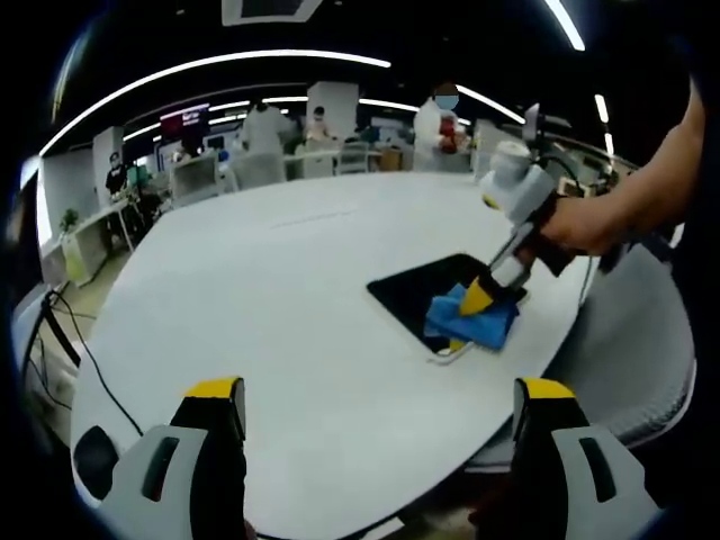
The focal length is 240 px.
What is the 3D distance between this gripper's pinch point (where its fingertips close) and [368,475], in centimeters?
10.6

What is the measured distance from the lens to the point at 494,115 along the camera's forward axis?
4.741 m

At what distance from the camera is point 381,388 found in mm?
211

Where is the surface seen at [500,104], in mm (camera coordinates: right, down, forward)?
(3040, -4101, 4033)

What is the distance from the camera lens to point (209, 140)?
4.050 meters

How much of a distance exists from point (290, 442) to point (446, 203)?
827 mm

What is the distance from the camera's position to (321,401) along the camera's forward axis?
196 mm

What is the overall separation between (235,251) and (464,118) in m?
6.576

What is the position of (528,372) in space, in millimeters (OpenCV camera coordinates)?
(178, 113, 216)

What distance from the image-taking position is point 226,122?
400.7 centimetres

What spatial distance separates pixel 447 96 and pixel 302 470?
6.384 feet

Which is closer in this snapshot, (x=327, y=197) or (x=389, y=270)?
(x=389, y=270)

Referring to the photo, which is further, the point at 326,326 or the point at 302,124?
the point at 302,124

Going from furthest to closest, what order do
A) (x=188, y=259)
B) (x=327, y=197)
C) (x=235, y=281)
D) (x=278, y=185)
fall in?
1. (x=278, y=185)
2. (x=327, y=197)
3. (x=188, y=259)
4. (x=235, y=281)

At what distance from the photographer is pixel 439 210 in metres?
0.708

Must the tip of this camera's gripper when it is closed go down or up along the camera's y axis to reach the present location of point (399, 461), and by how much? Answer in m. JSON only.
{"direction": "down", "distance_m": 0.100}

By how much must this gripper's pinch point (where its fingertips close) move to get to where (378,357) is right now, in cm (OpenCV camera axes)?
(0.8, 3.7, 12.0)

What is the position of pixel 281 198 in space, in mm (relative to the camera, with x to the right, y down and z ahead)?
(-337, -280, 801)

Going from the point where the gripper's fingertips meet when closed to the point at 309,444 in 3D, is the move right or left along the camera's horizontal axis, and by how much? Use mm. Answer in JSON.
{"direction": "left", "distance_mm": 50}

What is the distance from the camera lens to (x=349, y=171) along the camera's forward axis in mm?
3154

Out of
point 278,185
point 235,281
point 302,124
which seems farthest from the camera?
point 302,124

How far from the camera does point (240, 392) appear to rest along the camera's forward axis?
0.089 m

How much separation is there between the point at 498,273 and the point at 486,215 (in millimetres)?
580

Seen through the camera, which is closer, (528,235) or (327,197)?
(528,235)

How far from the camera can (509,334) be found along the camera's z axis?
269mm

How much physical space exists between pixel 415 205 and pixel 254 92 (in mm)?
5834

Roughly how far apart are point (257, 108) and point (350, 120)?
154.21 inches
